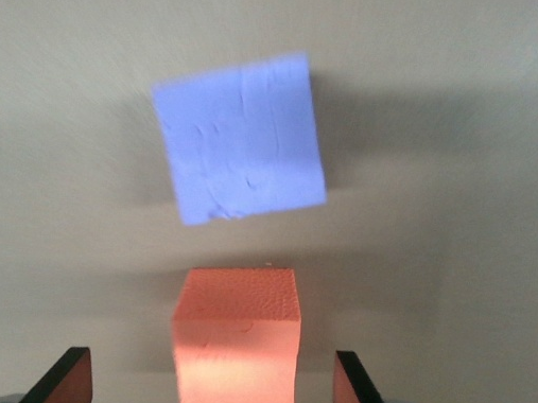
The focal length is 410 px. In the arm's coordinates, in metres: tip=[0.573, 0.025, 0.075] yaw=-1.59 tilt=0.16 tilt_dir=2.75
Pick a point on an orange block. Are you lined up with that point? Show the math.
Orange block: at (237, 320)
Spot straight below the gripper: (218, 344)
Gap right in the image: about 0.009 m
Gap up in the image: about 0.012 m
Image right, in the arm's axes = (cos(yaw), sin(yaw)) = (cos(-1.59), sin(-1.59)) = (-0.019, -1.000)
Image up, in the arm's axes = (-sin(yaw), cos(yaw)) = (1.000, -0.019)
Move = gap right * image right + gap up * image up = 0.009 * (-0.019, -1.000) + 0.012 * (1.000, -0.019) = (0.012, -0.009) m
New position = tip + move = (0.573, 0.025) + (0.012, -0.009) = (0.585, 0.016) m
Length of the move = sqrt(0.012^2 + (-0.009)^2) = 0.015 m
Lined up (within 0.02 m)? 0.015 < 0.02, so yes
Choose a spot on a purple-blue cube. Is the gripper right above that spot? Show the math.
Purple-blue cube: at (239, 124)
Spot straight below the gripper: (218, 344)
Gap right in the image: about 0.011 m
Gap up in the image: about 0.097 m
Image right, in the arm's axes = (cos(yaw), sin(yaw)) = (cos(-1.59), sin(-1.59)) = (-0.019, -1.000)
Image up, in the arm's axes = (-sin(yaw), cos(yaw)) = (1.000, -0.019)
Move = gap right * image right + gap up * image up = 0.011 * (-0.019, -1.000) + 0.097 * (1.000, -0.019) = (0.097, -0.013) m
New position = tip + move = (0.573, 0.025) + (0.097, -0.013) = (0.670, 0.012) m
Length of the move = sqrt(0.097^2 + (-0.013)^2) = 0.098 m
Lined up (within 0.02 m)? 0.098 >= 0.02, so no
